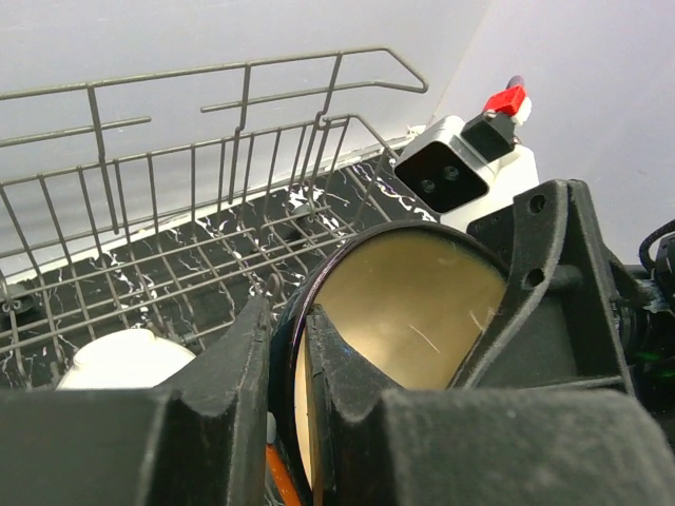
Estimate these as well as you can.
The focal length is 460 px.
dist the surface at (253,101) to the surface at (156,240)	0.221 m.
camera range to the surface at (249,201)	0.598 m.
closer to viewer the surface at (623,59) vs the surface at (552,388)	The surface at (552,388).
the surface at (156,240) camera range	0.512 m.
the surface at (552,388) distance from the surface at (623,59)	0.567 m.
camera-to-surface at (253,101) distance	0.383 m.
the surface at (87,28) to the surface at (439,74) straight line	0.531 m.
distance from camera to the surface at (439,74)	0.731 m.
